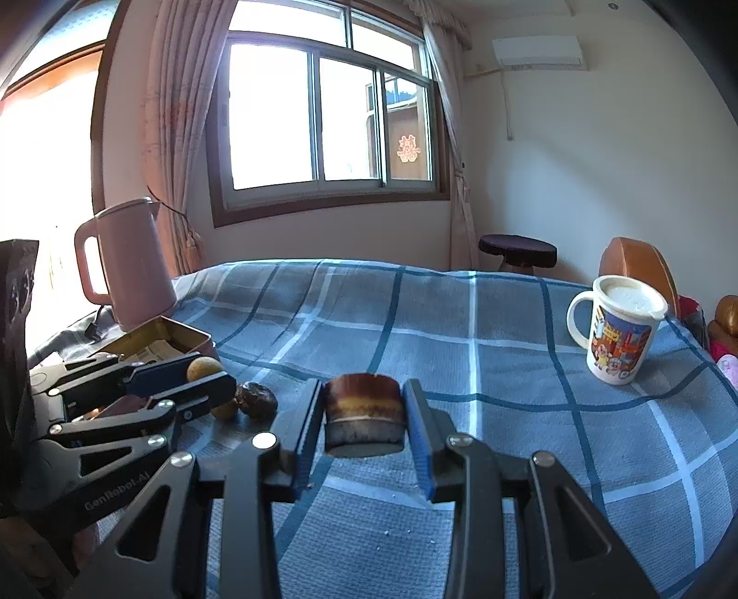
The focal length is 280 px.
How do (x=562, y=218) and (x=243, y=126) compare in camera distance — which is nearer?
(x=243, y=126)

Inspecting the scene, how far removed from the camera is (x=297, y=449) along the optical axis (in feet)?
0.246

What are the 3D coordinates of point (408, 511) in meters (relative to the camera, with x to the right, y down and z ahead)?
(0.030, 0.121, 0.143)

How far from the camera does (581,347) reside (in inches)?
10.73

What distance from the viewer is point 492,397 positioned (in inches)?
8.86

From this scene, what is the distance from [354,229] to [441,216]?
3.144 feet

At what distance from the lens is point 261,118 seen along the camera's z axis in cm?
112.6

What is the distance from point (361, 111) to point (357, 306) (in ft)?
5.761

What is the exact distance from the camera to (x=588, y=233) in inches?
64.41

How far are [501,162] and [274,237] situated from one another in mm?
2023

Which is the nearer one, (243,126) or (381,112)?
(243,126)

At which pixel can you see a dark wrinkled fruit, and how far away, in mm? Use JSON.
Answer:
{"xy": [256, 400], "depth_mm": 212}

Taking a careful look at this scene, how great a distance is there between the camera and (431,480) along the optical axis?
0.065m

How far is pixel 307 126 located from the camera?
1.315 metres

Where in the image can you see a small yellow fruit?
(225,410)

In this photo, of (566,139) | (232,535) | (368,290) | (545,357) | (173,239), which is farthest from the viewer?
(566,139)

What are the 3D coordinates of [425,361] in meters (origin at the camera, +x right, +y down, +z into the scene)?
(0.068, 0.048, 0.288)

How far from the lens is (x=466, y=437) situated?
2.97 inches

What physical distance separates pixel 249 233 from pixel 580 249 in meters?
2.376
